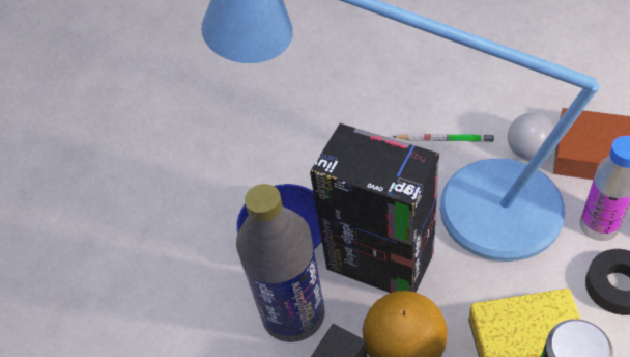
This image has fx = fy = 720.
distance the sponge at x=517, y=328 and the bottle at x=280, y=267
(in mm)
roughly 246 millimetres

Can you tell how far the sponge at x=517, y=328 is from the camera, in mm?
roughly 696 millimetres

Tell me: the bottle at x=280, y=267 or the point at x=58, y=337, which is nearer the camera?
the bottle at x=280, y=267

